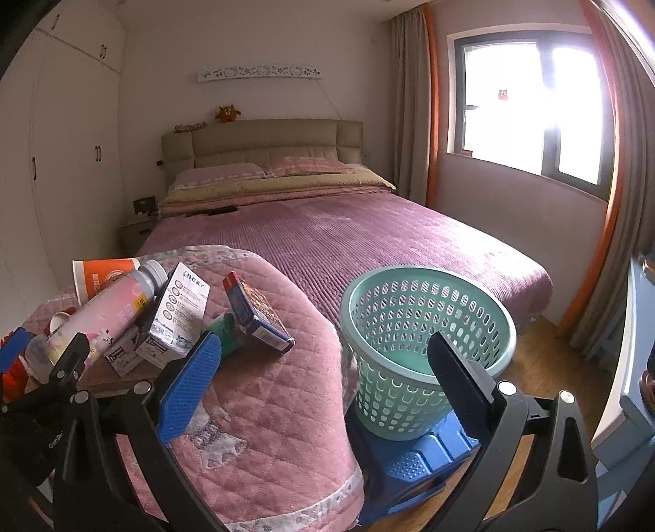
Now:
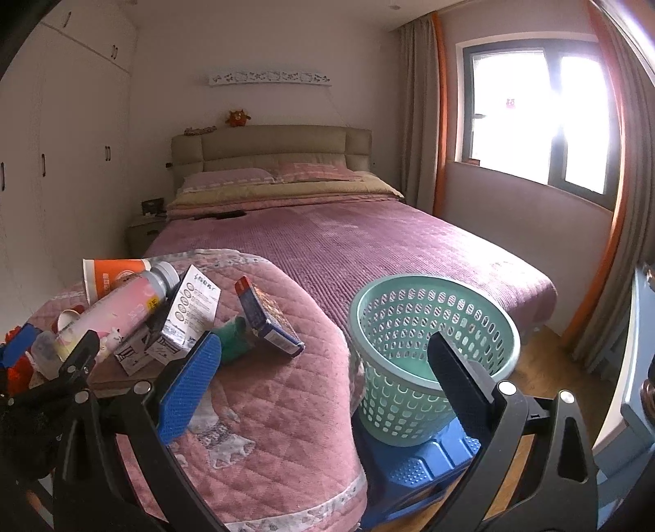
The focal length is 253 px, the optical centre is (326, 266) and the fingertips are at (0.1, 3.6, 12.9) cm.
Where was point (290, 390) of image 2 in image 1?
[280, 387]
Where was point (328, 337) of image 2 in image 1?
[318, 332]
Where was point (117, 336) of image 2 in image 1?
[106, 337]
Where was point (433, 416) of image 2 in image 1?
[429, 410]
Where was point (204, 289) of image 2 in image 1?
[193, 286]
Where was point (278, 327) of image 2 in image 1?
[266, 323]
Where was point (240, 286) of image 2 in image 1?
[228, 282]
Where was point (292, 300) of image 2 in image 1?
[282, 295]
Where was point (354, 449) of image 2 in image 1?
[349, 446]
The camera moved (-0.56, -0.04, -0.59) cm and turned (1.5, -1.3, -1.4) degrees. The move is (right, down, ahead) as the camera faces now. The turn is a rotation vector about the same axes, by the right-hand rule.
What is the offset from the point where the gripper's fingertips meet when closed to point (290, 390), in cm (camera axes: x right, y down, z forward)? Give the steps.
Match in image 1: (280, 387)
Lens distortion: small
Without the rotation = (280, 387) rotated by (-1.5, 1.3, 1.4) degrees = (282, 394)
Parallax in x = 282 - 290 = -8 px, too small to triangulate
Estimated depth ≈ 20.2 cm
Right of the camera ≈ -3.3 cm
Down from the camera ≈ 11.0 cm
From the fingertips = (right, down, depth) - fingertips = (-3.3, 11.0, 20.2) - (0.1, 3.6, 12.9) = (-3.4, 7.4, 7.3) cm
Would closing now pinch that exact spot? no
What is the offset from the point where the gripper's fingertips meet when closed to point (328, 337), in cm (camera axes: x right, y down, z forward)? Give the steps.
Match in image 1: (318, 332)
Lens distortion: small
Without the rotation = (318, 332) rotated by (-1.5, 1.3, 1.4) degrees = (322, 339)
Parallax in x = 322 - 328 = -6 px, too small to triangulate
Estimated depth ≈ 26.6 cm
Right of the camera ≈ 0.1 cm
Down from the camera ≈ 7.8 cm
From the fingertips = (right, down, depth) - fingertips = (0.1, 7.8, 26.6) - (0.1, 3.6, 12.9) = (0.0, 4.2, 13.7) cm
Would closing now pinch that exact spot? no
